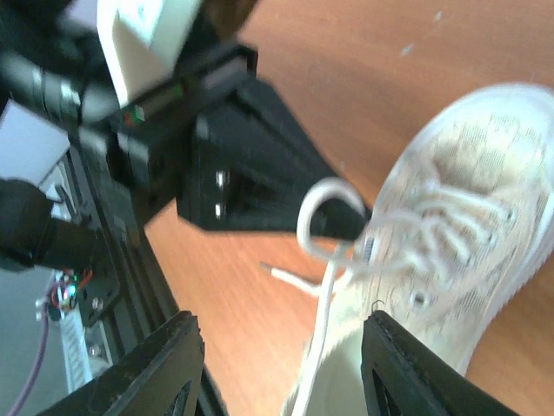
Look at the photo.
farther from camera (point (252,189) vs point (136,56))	Point (252,189)
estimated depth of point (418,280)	6.4 inches
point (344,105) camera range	12.6 inches
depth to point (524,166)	7.0 inches
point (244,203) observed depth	6.5 inches
